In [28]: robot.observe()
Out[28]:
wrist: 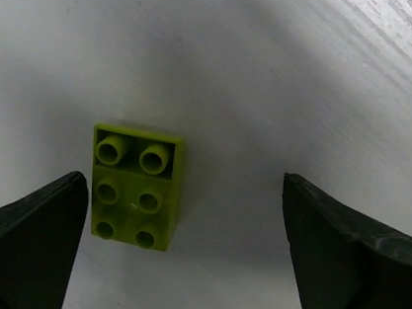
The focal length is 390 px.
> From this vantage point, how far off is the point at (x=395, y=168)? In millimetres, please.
142
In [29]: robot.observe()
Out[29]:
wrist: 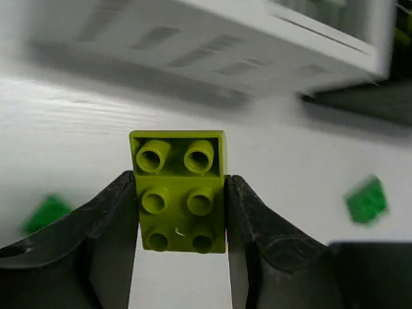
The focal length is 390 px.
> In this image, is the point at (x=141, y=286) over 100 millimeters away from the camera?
Yes
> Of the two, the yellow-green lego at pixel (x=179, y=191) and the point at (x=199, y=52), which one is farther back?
point at (x=199, y=52)
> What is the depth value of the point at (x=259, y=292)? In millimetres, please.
67
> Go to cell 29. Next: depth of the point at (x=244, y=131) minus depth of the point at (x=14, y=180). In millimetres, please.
88
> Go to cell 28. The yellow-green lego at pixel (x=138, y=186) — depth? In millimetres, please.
142
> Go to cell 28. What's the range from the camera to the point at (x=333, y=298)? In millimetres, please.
94
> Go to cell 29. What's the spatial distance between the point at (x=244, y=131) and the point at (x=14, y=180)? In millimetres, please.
186
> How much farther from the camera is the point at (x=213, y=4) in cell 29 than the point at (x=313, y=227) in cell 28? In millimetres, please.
66
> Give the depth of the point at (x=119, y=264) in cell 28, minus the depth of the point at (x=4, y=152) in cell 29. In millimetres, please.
-67
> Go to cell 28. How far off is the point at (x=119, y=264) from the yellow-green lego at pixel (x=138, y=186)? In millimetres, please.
58
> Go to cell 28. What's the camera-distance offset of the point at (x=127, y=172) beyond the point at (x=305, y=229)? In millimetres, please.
22
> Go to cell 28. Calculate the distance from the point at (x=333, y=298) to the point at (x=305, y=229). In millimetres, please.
26
